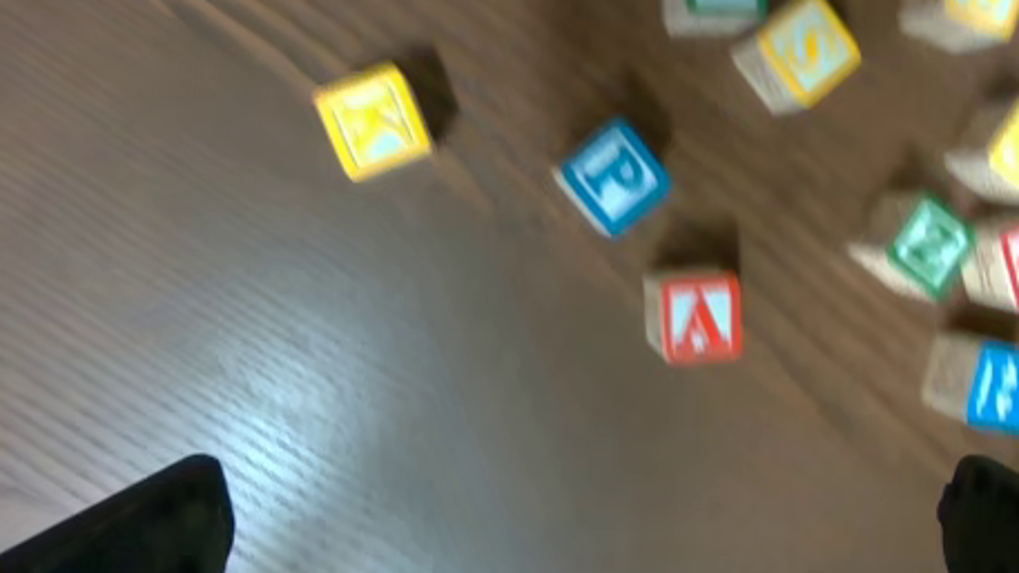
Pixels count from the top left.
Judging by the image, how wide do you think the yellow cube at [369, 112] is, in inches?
1.2 inches
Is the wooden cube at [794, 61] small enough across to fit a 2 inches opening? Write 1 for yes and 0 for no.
1
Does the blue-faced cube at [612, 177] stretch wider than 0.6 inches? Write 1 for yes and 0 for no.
1
